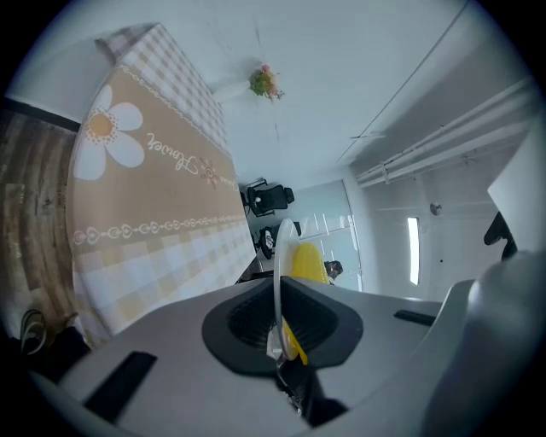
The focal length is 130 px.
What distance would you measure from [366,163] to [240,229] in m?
3.28

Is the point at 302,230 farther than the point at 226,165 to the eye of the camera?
Yes

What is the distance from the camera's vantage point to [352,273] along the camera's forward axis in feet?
8.57

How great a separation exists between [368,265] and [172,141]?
364.1 cm

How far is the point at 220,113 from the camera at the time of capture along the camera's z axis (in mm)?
579

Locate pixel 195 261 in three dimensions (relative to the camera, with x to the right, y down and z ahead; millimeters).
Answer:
(-170, 98, 240)

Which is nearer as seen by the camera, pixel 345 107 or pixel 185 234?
pixel 185 234

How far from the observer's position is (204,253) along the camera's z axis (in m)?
0.28

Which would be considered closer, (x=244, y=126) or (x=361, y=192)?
(x=244, y=126)

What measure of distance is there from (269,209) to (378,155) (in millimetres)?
2734

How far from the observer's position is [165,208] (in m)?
0.20

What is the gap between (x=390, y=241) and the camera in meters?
2.45

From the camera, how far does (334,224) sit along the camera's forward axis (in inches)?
104.91

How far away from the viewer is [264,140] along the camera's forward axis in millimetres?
1115

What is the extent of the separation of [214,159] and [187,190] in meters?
0.23

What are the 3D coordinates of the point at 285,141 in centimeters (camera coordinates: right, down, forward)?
(9.9, -76.4, 121.1)

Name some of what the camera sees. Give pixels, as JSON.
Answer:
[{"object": "plate", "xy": [279, 255]}, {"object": "corn cob", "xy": [306, 261]}, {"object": "table", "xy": [144, 213]}]

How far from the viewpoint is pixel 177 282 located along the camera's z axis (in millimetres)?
179
